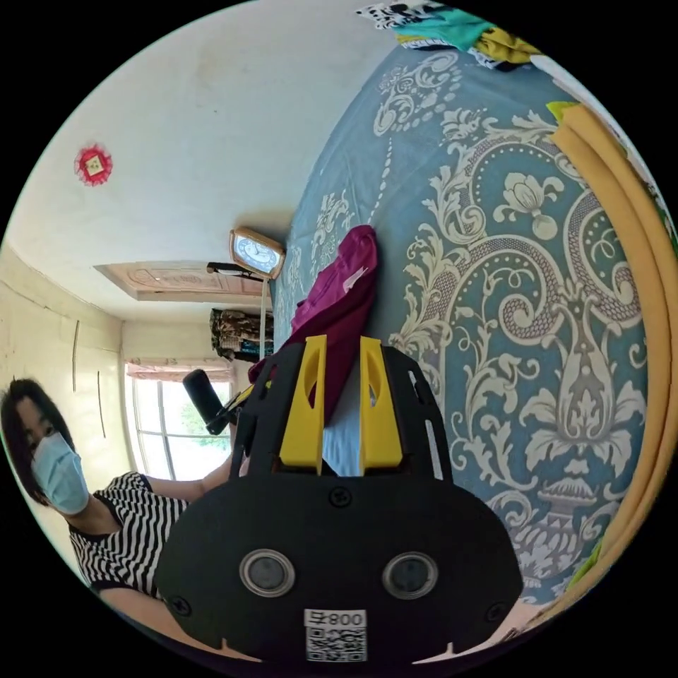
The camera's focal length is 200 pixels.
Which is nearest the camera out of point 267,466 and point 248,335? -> Pretty sure it's point 267,466.
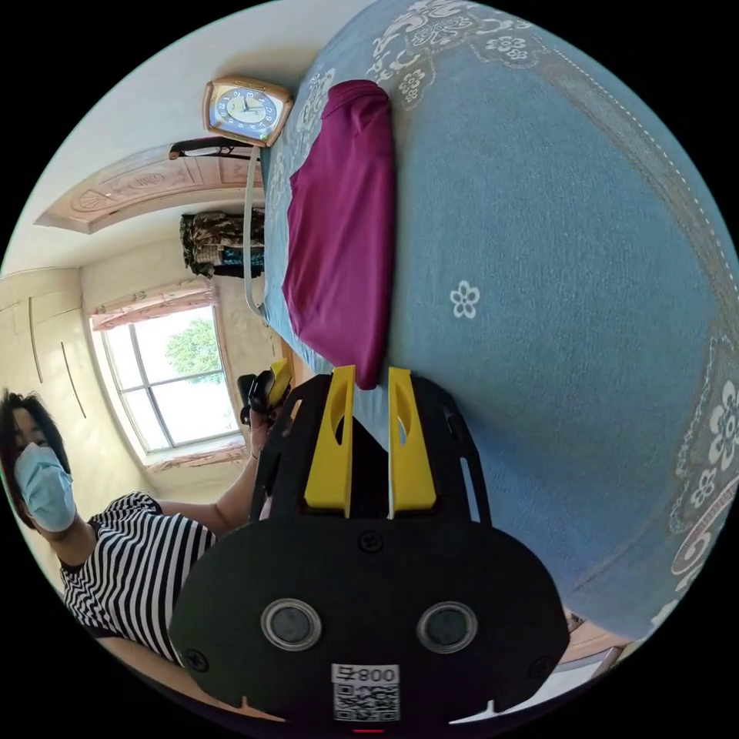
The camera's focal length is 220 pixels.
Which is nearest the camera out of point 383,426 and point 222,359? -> Pretty sure it's point 383,426.
